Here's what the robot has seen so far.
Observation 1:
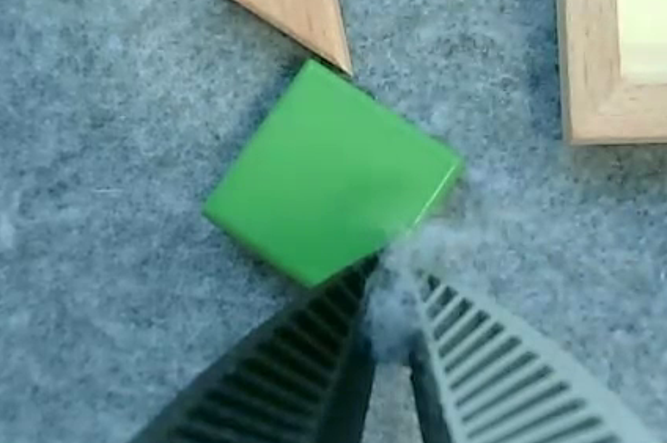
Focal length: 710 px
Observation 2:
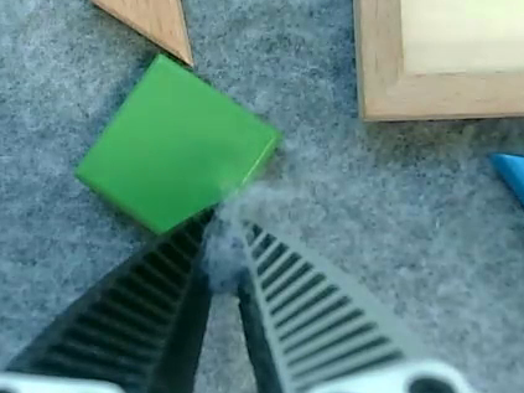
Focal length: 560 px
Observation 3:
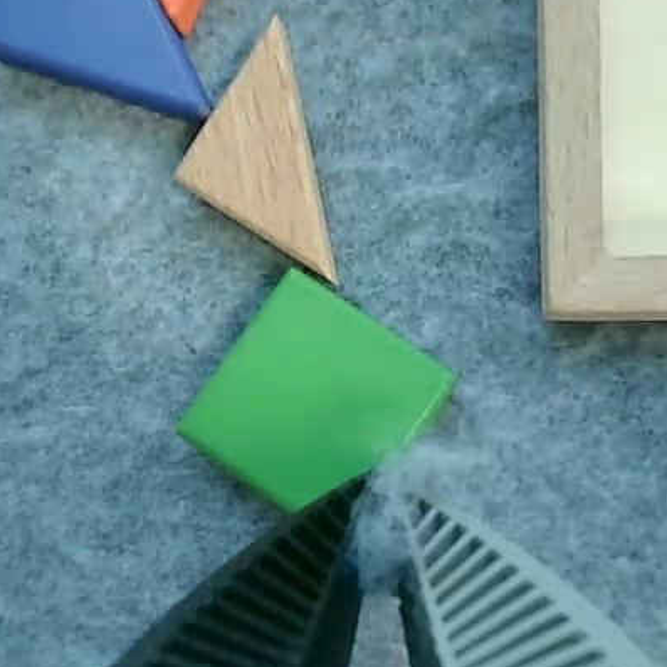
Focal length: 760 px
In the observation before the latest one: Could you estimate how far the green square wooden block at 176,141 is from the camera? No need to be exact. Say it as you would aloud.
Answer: one hundred twenty-nine millimetres
